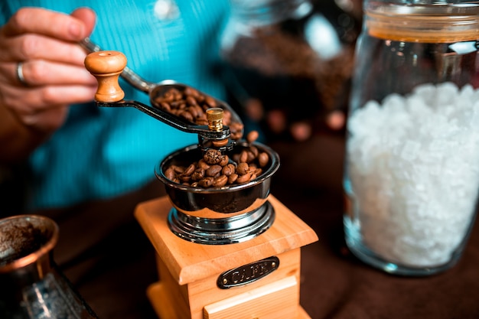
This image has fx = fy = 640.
Tell me how far into the scene the wooden crank knob sits, measured from the camera.
Answer:
Looks like 46.2cm.
how long is the thing, the wooden crank knob
Answer:
Approximately 3.7cm.
Determine the length of the metal nameplate on grinder.
Answer:
5.1cm, roughly.
